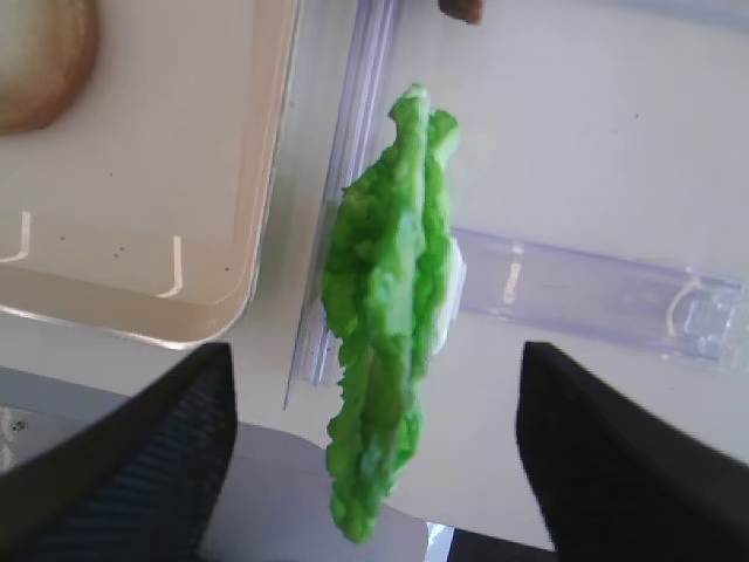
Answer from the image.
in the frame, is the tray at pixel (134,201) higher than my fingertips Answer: Yes
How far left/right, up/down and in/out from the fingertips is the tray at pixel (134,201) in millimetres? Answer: Left 99 mm, up 5 mm, forward 125 mm
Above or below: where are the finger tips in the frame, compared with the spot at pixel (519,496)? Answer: Above
